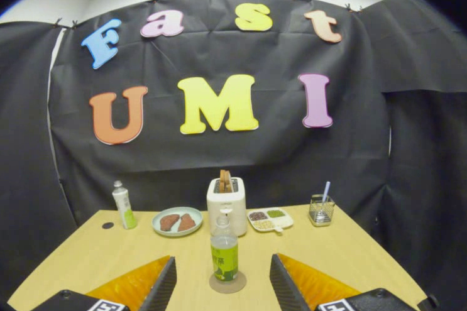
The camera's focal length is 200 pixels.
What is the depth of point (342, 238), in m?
0.556
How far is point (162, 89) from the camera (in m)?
0.793
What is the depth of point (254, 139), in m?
0.856
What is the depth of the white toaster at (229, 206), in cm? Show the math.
Real span ≈ 11.3 cm
Edges: (207, 208), (245, 205)
Span in pixels = sqrt((245 - 207)^2 + (208 - 205)^2) = 38 px
Distance = focal length * real span / span in pixels = 200 * 11.3 / 38 = 59.5 cm
